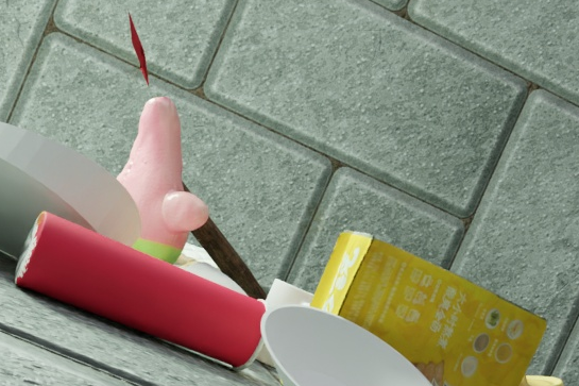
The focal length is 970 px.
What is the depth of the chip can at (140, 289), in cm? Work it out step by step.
Edges: (24, 245), (261, 334)
Physical size across the line of sight: about 22.5 cm
Size in pixels = sqrt((261 - 24)^2 + (334 - 245)^2) = 253 px
Distance from the camera = focal length * physical size / size in pixels = 970 * 22.5 / 253 = 86.3 cm
